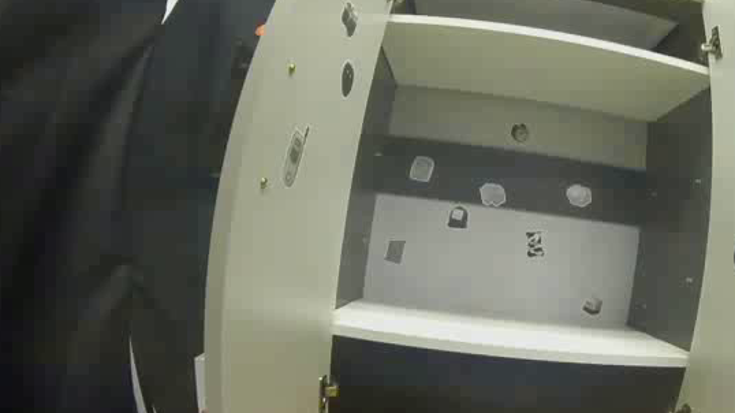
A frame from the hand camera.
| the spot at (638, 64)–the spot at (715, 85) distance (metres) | 0.115 |
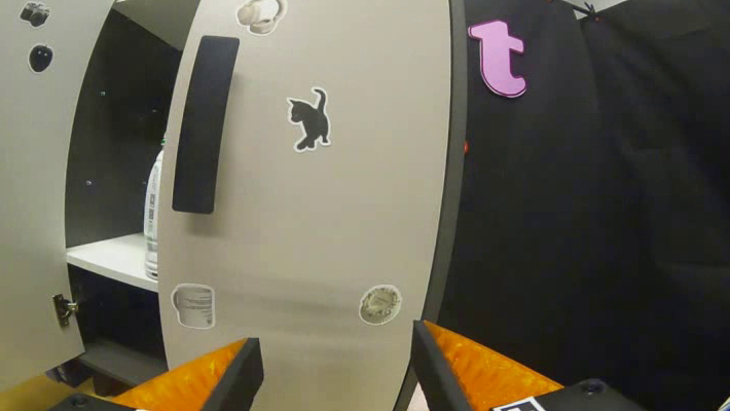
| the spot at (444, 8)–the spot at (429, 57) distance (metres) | 0.087 |
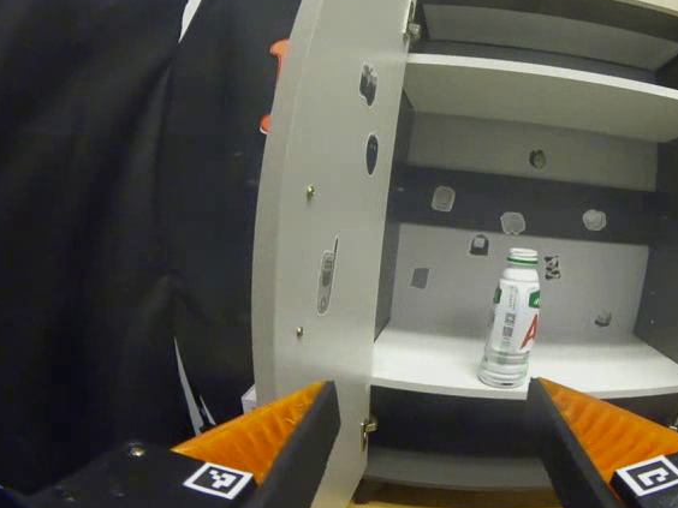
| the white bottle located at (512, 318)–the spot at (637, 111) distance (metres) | 0.388 |
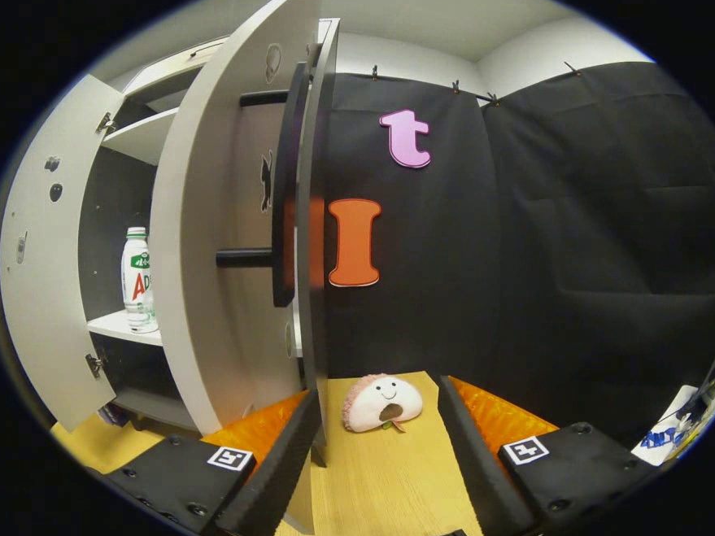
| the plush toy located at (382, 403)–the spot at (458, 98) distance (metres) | 1.436 |
